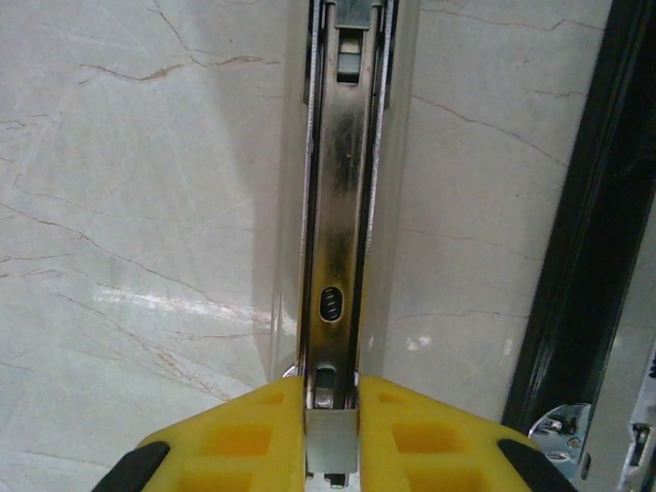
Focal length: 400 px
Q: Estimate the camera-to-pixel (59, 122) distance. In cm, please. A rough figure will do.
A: 12
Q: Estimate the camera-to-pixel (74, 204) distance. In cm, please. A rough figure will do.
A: 12
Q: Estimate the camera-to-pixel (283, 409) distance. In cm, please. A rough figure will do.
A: 7
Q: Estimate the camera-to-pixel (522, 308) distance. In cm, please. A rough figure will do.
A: 12
